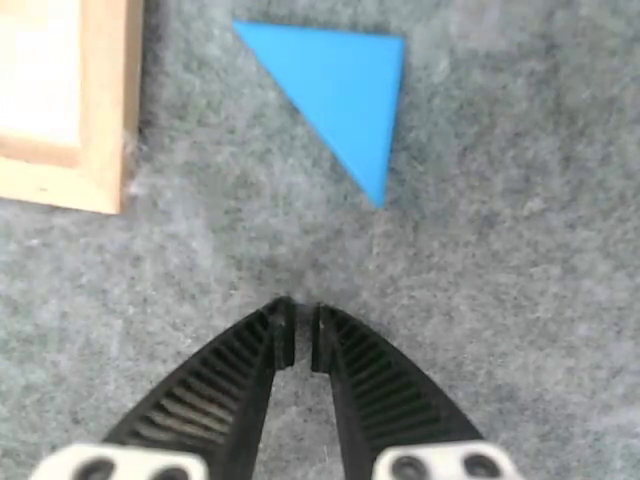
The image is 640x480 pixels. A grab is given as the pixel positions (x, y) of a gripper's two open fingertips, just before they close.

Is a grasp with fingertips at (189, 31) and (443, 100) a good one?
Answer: Yes

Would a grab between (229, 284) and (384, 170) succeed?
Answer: No

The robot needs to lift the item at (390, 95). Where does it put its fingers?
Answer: [[270, 153], [442, 6]]

